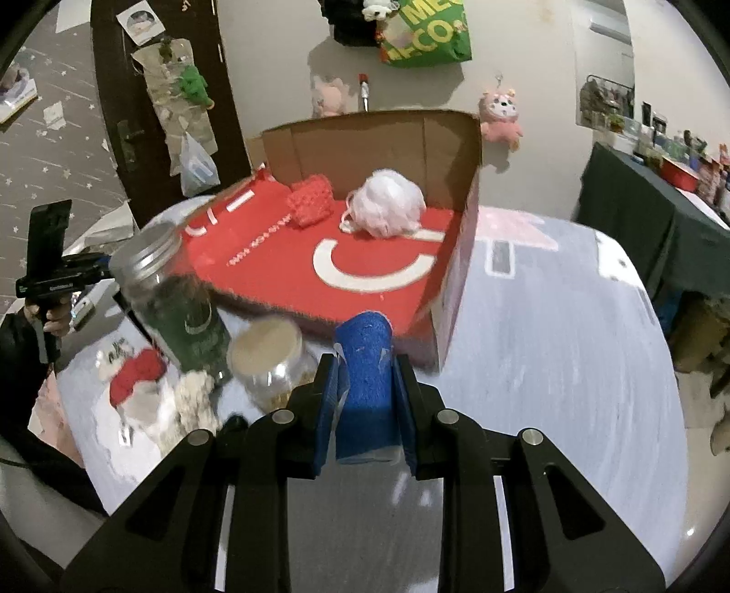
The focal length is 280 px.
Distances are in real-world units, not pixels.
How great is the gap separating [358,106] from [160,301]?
1.283 meters

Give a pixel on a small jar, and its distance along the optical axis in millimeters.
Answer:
[269, 360], 120 millimeters

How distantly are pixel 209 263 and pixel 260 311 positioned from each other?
0.173 m

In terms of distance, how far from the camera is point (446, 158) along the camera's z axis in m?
0.320

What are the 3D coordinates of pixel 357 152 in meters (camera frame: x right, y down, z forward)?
(-0.006, -0.198, 0.369)

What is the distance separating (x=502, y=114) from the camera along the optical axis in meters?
0.798

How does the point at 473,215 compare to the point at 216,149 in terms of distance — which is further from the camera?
the point at 216,149

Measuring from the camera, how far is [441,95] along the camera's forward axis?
3.034ft

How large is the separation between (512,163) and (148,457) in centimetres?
134.7

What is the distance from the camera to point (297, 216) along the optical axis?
354 mm

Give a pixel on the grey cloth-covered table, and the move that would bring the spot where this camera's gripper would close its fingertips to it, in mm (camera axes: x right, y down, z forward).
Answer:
[547, 365], offset (137, 19, 42)

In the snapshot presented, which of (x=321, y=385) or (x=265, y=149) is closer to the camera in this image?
(x=321, y=385)

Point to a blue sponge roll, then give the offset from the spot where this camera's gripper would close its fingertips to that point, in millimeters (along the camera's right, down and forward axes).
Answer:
(365, 360), offset (0, -8, -14)

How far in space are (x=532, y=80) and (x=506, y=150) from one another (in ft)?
1.136

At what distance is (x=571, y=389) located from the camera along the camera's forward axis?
151 mm

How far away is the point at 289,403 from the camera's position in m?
0.084

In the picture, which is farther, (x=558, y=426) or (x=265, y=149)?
(x=265, y=149)

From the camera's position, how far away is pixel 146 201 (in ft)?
3.214

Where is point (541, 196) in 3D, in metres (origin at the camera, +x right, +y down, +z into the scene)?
(0.792, -0.417, 1.015)

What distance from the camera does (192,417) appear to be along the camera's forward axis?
15.4 centimetres
